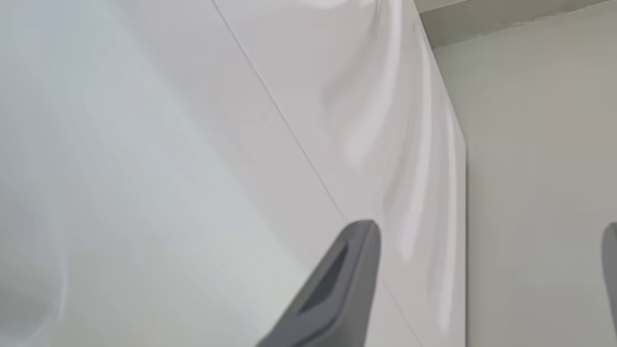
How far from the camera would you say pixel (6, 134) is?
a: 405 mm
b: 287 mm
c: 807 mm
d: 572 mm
b
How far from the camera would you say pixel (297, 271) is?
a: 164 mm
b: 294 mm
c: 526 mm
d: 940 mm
b
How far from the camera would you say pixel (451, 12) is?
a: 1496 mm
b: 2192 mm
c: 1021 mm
c
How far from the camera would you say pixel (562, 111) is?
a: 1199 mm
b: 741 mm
b
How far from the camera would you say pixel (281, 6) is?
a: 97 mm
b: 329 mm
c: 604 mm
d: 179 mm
b
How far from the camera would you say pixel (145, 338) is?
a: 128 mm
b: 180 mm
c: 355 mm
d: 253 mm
c
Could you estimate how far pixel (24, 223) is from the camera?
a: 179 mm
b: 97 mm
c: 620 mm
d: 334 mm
d
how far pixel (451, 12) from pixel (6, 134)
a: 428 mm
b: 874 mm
b
